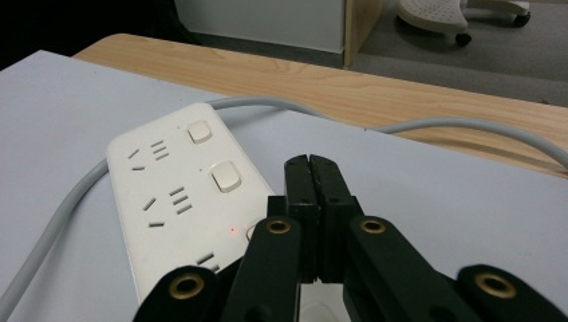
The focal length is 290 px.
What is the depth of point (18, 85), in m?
0.306
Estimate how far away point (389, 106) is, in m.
0.246
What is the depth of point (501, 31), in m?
1.413
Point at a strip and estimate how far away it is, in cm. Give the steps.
Location: (178, 207)
Opposite edges: (120, 221), (253, 168)
Span in pixels = √((253 - 120)² + (221 - 168)²) = 143 px
Physical span ≈ 6.9 cm
Distance = focal length · physical span / span in pixels = 290 · 6.9 / 143 = 14.0 cm
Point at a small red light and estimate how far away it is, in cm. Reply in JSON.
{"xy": [232, 230], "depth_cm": 12.8}
